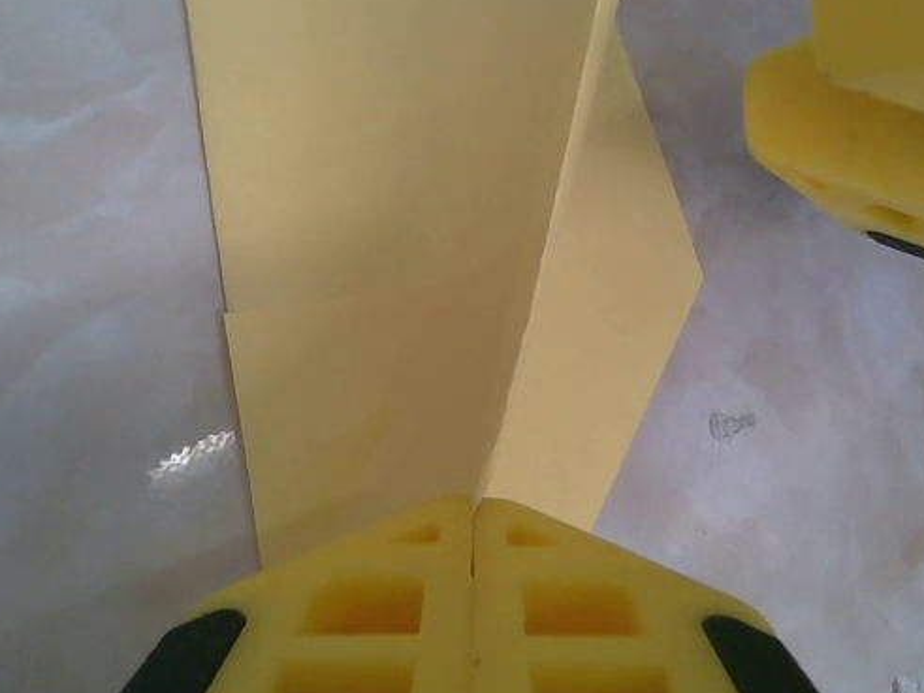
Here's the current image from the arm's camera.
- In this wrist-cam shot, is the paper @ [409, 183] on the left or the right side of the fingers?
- left
